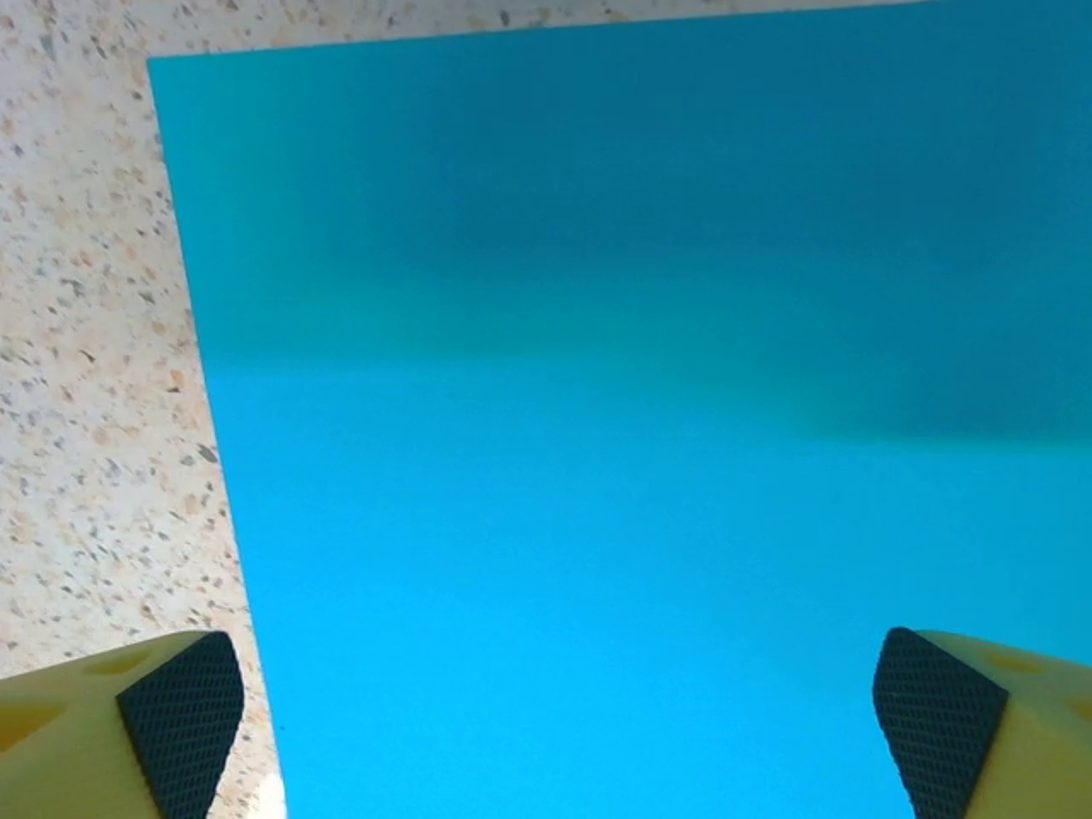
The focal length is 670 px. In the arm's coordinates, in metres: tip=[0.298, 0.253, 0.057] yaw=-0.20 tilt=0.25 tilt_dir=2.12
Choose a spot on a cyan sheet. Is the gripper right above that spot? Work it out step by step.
Cyan sheet: at (598, 429)
Going straight down, the gripper lands at: (597, 515)
Gap right in the picture ≈ -0.001 m
Gap up in the picture ≈ 0.019 m
Picture right, in the arm's axes = (cos(yaw), sin(yaw)) = (cos(-0.20), sin(-0.20)) = (0.980, -0.199)
Picture up, in the arm's axes = (-sin(yaw), cos(yaw)) = (0.199, 0.980)
Move = gap right × picture right + gap up × picture up = -0.001 × (0.980, -0.199) + 0.019 × (0.199, 0.980) = (0.003, 0.019) m
Goal = tip + move = (0.298, 0.253) + (0.003, 0.019) = (0.301, 0.272) m
Length of the move = √(0.003² + 0.019²) = 0.019 m
Lined up (within 0.02 m)? 0.019 < 0.02, so yes
